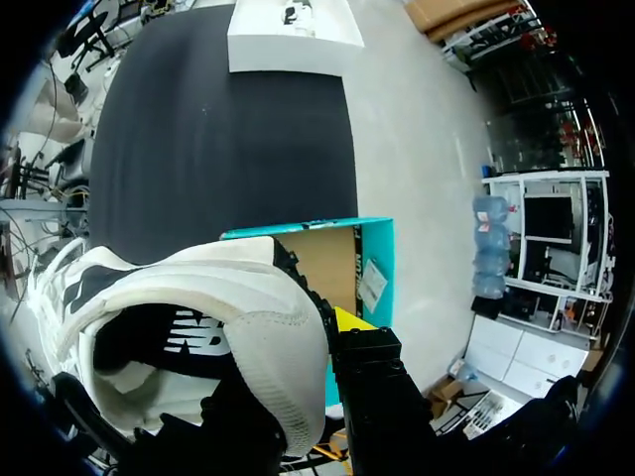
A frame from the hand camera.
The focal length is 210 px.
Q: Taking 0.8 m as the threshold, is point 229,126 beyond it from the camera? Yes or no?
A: No.
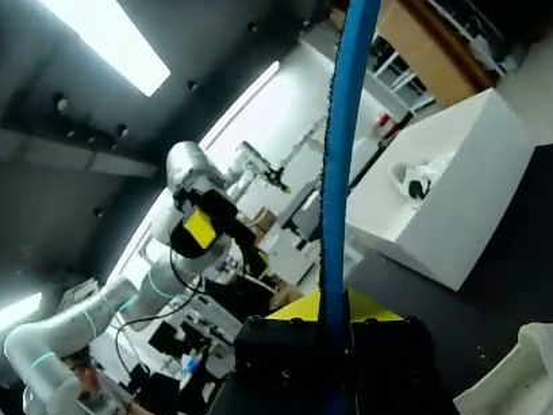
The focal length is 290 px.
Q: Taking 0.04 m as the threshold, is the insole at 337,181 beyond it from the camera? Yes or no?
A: Yes.
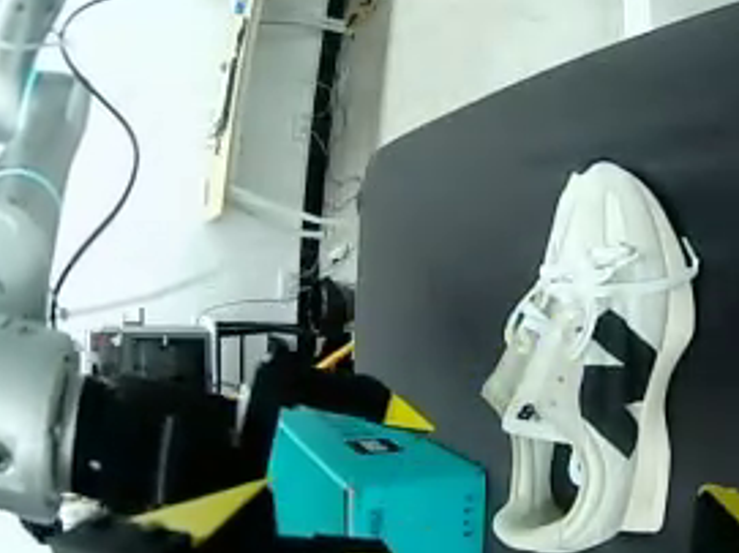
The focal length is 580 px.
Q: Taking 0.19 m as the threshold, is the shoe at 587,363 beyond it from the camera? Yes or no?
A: Yes.
